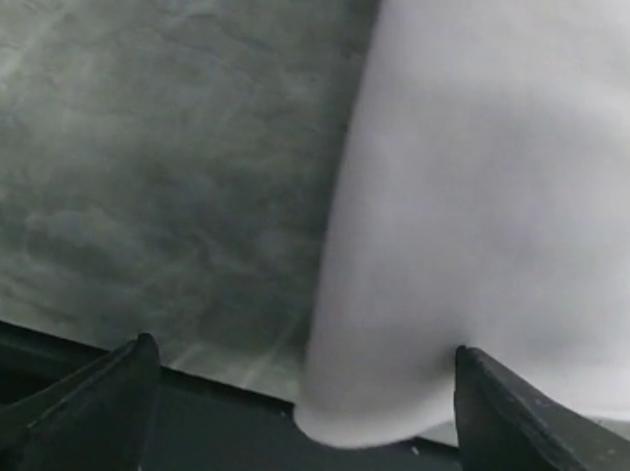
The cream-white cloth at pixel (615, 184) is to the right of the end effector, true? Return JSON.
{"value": true}
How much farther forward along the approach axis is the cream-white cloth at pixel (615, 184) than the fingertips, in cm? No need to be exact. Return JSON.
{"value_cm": 2}
